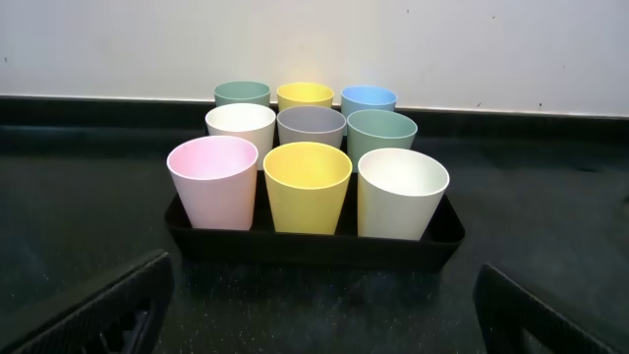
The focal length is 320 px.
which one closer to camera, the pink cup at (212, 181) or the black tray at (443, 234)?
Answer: pink cup
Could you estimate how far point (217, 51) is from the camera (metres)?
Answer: 0.443
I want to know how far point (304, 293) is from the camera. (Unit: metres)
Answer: 0.265
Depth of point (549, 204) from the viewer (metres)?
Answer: 0.386
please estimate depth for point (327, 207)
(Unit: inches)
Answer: 10.2
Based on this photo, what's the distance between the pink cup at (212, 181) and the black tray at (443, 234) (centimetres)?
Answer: 21.9
